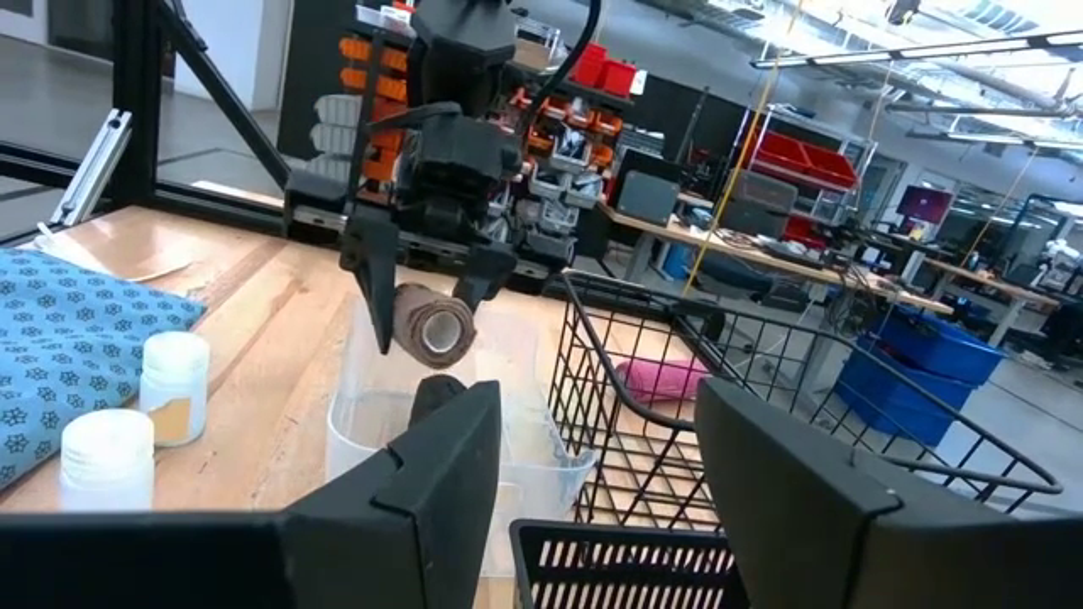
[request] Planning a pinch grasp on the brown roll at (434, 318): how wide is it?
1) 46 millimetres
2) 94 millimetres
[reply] 1
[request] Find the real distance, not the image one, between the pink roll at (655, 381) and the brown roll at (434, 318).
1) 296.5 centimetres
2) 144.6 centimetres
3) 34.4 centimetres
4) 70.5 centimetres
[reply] 3
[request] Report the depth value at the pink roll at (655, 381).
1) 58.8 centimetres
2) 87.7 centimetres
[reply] 1
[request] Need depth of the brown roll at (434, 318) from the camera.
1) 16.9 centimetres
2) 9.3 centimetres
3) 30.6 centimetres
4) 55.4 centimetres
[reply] 3
